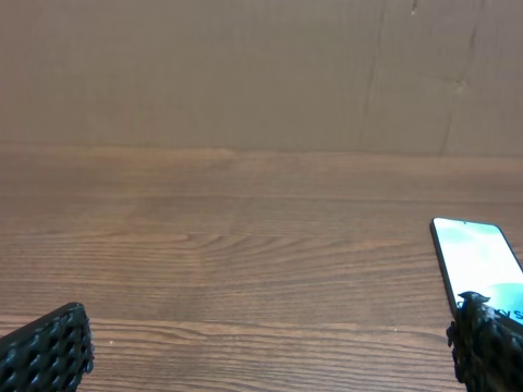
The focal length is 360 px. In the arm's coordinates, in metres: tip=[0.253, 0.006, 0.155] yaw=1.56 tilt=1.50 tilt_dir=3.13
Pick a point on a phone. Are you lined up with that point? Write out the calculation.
Phone: at (479, 265)
Going straight down, the gripper lands: below the image
Error right in the image ≈ 0.223 m
Error up in the image ≈ 0.203 m
Image right, in the arm's axes = (cos(yaw), sin(yaw)) = (cos(1.56), sin(1.56)) = (0.011, 1.000)
Image up, in the arm's axes = (-sin(yaw), cos(yaw)) = (-1.000, 0.011)
Move = error right * image right + error up * image up = 0.223 * (0.011, 1.000) + 0.203 * (-1.000, 0.011) = (-0.201, 0.225) m
Target = tip + move = (0.253, 0.006) + (-0.201, 0.225) = (0.052, 0.231) m
Distance to move = sqrt((-0.201)^2 + 0.225^2) = 0.302 m
Lined up (within 0.02 m)? 0.302 >= 0.02, so no
